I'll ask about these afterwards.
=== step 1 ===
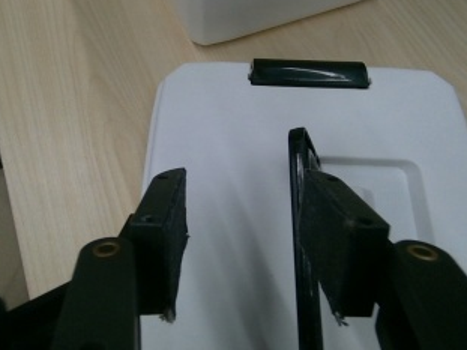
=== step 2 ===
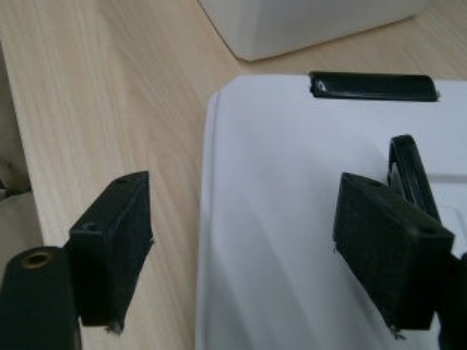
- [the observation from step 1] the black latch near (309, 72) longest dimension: 0.07 meters
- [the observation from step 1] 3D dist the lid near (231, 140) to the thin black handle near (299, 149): 0.06 meters
